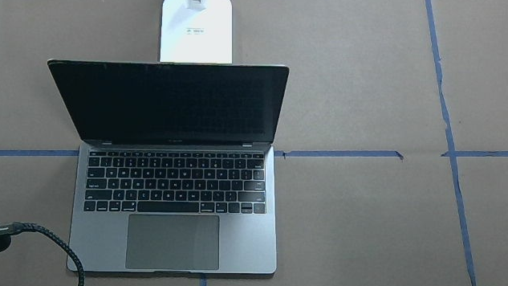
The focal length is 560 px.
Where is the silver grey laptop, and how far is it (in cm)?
(176, 169), 87.7 cm
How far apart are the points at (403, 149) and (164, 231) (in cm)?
40.6
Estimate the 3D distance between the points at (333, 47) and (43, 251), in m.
0.591
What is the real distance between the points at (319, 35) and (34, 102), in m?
0.501
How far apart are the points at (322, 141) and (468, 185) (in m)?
0.239
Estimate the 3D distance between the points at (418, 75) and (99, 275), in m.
0.622
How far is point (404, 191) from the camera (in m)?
0.881
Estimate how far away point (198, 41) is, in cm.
94.4
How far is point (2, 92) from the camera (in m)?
0.933
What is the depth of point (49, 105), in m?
0.926
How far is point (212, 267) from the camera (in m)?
0.823
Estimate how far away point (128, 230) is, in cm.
84.3
